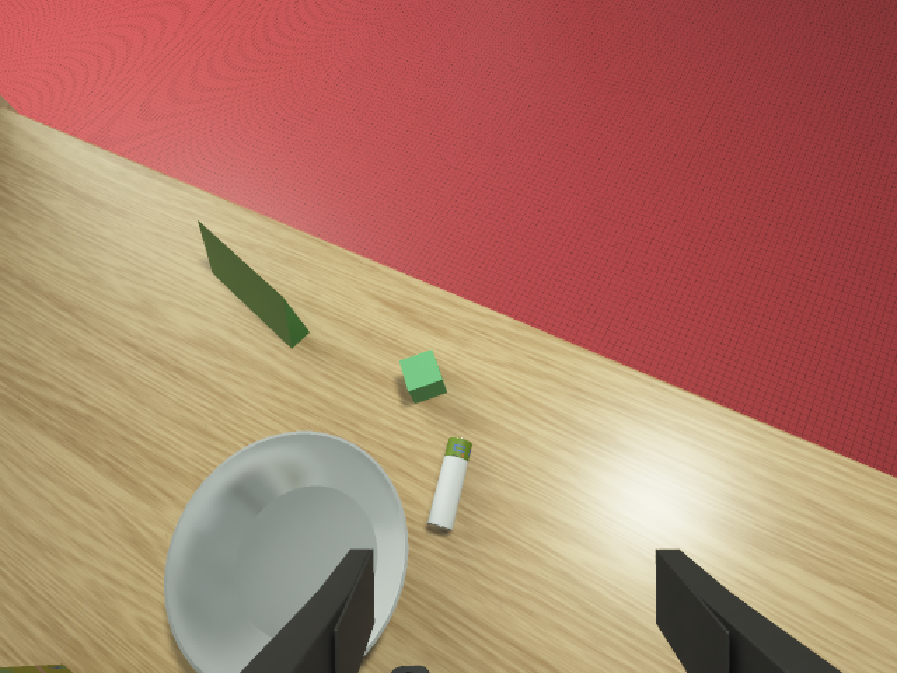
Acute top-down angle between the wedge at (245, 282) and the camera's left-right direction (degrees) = 44
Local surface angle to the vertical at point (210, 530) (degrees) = 38
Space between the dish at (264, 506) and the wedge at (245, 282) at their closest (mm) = 78
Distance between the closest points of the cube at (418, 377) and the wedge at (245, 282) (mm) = 77
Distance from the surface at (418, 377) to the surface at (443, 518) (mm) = 82
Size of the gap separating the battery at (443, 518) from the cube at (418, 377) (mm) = 31
